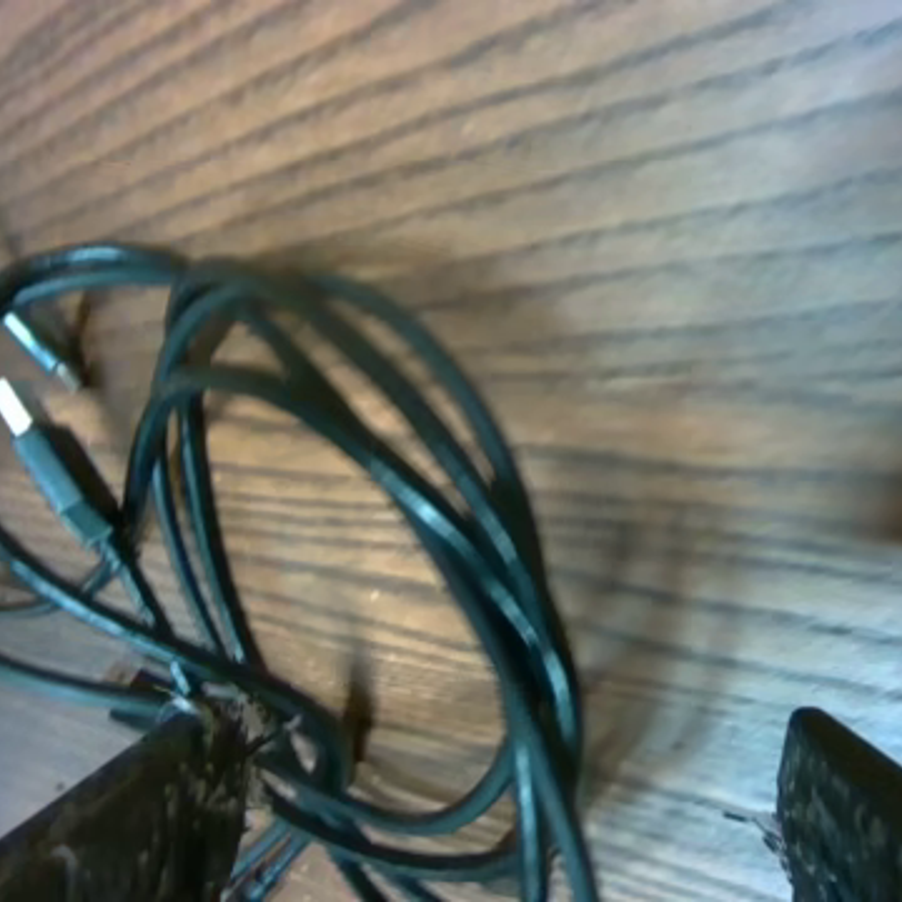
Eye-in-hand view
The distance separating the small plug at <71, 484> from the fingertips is 5.4 in.
